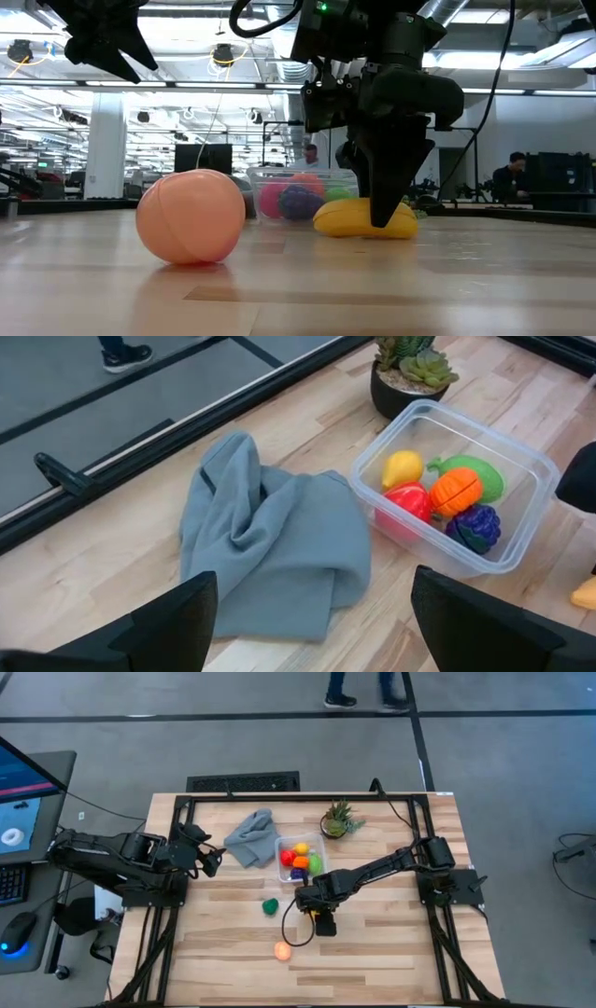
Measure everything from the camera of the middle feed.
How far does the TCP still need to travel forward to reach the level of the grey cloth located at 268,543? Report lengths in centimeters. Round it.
16 centimeters
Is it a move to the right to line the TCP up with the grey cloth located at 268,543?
no
